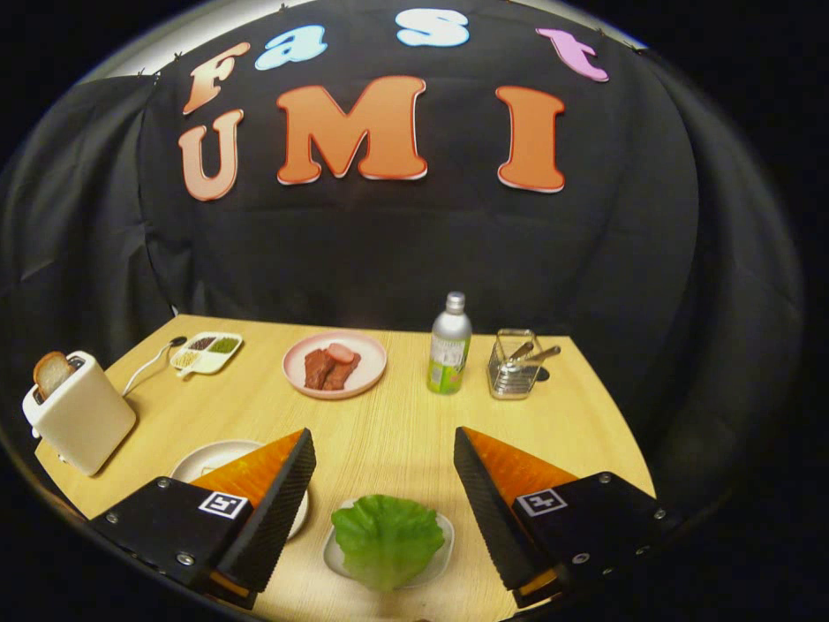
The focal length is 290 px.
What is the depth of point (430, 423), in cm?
41.5
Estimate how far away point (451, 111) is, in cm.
45.2
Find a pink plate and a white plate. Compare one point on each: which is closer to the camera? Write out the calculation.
Pink plate: at (373, 355), depth ~ 58.5 cm
White plate: at (215, 452), depth ~ 31.7 cm
Comparison: 31.7 < 58.5
Answer: white plate
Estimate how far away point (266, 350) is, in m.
0.616
